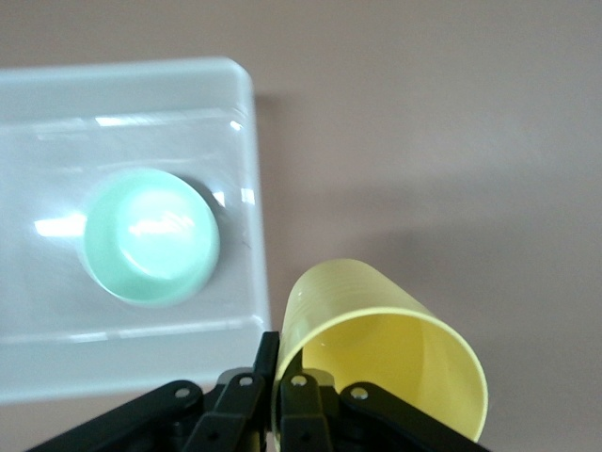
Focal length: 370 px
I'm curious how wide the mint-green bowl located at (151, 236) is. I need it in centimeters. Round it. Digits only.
13
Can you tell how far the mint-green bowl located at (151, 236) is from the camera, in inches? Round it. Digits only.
14
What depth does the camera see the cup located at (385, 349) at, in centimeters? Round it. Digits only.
20
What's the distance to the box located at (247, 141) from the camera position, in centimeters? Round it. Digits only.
35
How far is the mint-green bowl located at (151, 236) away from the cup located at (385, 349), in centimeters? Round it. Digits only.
26
